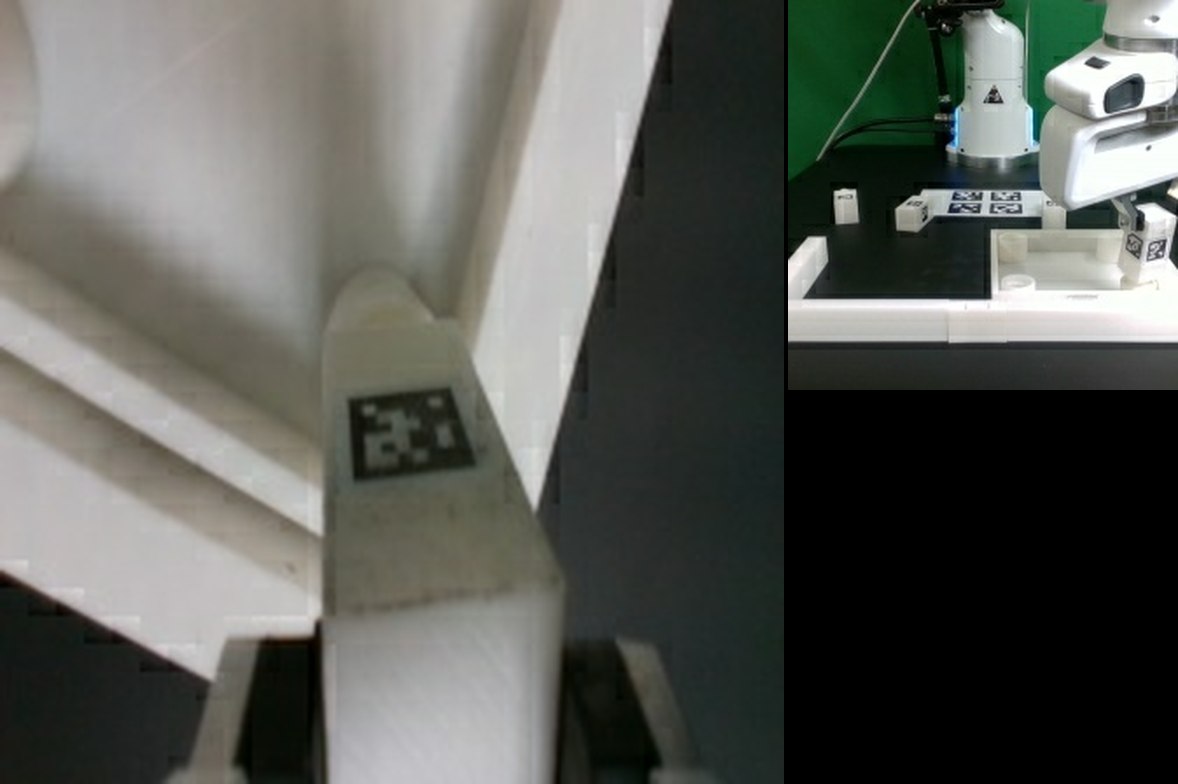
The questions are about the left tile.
> Now find how far the point at (x=555, y=415) is from the point at (x=85, y=302). Measure in inches. Reply in plain English.
About 5.1 inches apart.
> What's the distance from my viewpoint to the point at (x=527, y=211), in inches? Reply in plain English.
Around 5.6 inches.
> Can you see whether the point at (x=330, y=309) or the point at (x=347, y=411) is farther from the camera? Reply in plain English.
The point at (x=330, y=309), it's more distant.
> Say the depth of the point at (x=54, y=663). Measure in inches. Reply in plain English.
Close to 6.5 inches.
> distance the point at (x=281, y=99) and the point at (x=330, y=309)
Measure in inches. Reply in plain English.
Best guess: 1.4 inches.
> Estimate the camera's range to the point at (x=555, y=415). Measure in inches. Reply in plain English.
I'd say 5.9 inches.
> How much distance lies between the point at (x=347, y=411) and the point at (x=527, y=211), point to point, in inches? Reply in plain English.
My estimate is 2.9 inches.
